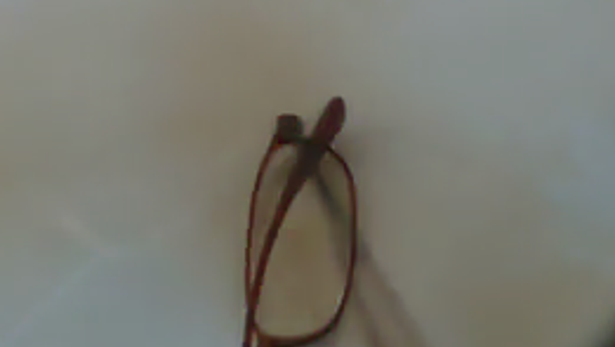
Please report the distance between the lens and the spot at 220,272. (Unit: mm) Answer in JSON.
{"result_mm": 280}
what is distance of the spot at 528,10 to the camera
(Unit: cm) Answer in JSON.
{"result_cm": 28.2}
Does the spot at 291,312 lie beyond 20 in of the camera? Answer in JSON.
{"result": false}
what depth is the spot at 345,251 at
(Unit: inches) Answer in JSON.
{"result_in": 11.1}
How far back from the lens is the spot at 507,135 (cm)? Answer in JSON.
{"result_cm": 28.2}
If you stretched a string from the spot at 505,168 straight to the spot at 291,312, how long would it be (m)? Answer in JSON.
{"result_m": 0.068}
